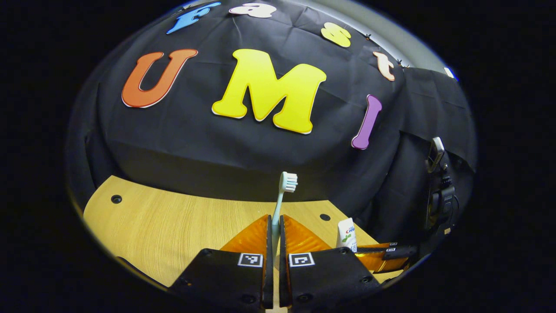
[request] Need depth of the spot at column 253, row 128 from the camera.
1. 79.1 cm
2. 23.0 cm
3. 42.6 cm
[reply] 3. 42.6 cm
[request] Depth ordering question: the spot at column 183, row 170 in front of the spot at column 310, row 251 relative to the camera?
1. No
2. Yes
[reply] 1. No
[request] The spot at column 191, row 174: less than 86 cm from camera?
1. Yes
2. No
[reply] 1. Yes
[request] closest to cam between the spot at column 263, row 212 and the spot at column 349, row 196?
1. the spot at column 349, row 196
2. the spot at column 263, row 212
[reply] 2. the spot at column 263, row 212
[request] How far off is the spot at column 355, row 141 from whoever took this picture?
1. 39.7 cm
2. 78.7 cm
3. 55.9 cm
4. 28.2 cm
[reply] 3. 55.9 cm
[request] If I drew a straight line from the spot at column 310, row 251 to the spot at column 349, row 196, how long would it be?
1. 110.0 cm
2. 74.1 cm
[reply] 2. 74.1 cm
